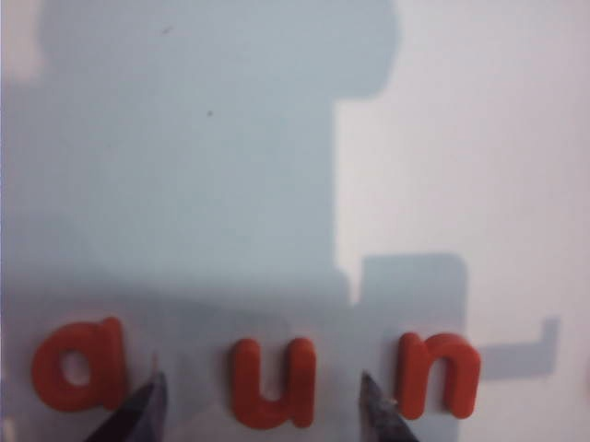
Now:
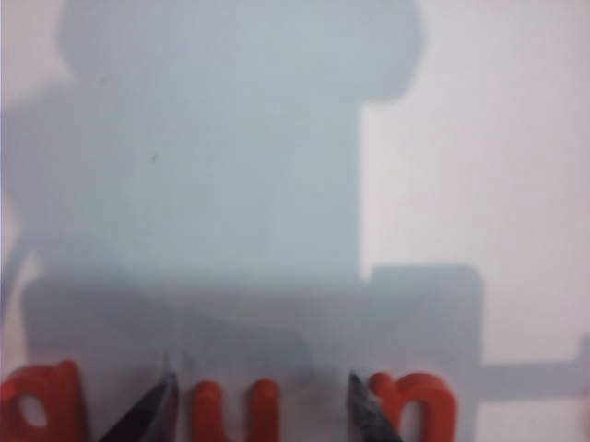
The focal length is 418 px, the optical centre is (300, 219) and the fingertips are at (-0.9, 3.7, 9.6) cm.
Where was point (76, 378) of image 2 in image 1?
[119, 334]
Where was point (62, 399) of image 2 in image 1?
[105, 355]
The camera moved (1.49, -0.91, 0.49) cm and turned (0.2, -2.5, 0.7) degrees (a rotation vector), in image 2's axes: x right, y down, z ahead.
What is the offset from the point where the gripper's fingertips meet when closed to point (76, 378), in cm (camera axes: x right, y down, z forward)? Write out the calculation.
Same point in image 1: (119, 334)
Lens distortion: small
With the camera's turn undone = (119, 334) rotated by (-0.2, 2.5, -0.7) degrees = (141, 336)
Disparity in x = 141 − 76 = 65 px
Pixels from centre = 141 − 300 = -159 px
Depth = (focal length × move right − pixels from centre × move ahead) ÷ disparity = (418 × 1.49 − (-159) × 0.49) ÷ 65 = (622.82 − (-77.91)) ÷ 65 = 700.73 ÷ 65 = 10.8 cm
Right of the camera = (x − centre x) × depth ÷ focal length = (76 − 300) × 10.8 ÷ 418 = -5.8 cm
Down from the camera = (y − centre y) × depth ÷ focal length = (378 − 219) × 10.8 ÷ 418 = 4.1 cm
Offset = (right, down, depth) − fingertips = (-5.8, 4.1, 10.8) − (-0.9, 3.7, 9.6) = (-4.9, 0.4, 1.2) cm
Between the fingers? maybe
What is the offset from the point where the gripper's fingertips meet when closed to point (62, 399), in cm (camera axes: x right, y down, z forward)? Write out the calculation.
Same point in image 1: (105, 355)
Lens distortion: small
With the camera's turn undone = (105, 355) rotated by (-0.2, 2.5, -0.7) degrees = (128, 356)
Disparity in x = 128 − 62 = 66 px
Pixels from centre = 128 − 300 = -172 px
Depth = (focal length × move right − pixels from centre × move ahead) ÷ disparity = (418 × 1.49 − (-172) × 0.49) ÷ 66 = (622.82 − (-84.28)) ÷ 66 = 707.1 ÷ 66 = 10.7 cm
Right of the camera = (x − centre x) × depth ÷ focal length = (62 − 300) × 10.7 ÷ 418 = -6.1 cm
Down from the camera = (y − centre y) × depth ÷ focal length = (399 − 219) × 10.7 ÷ 418 = 4.6 cm
Offset = (right, down, depth) − fingertips = (-6.1, 4.6, 10.7) − (-0.9, 3.7, 9.6) = (-5.2, 0.9, 1.1) cm
Between the fingers? no
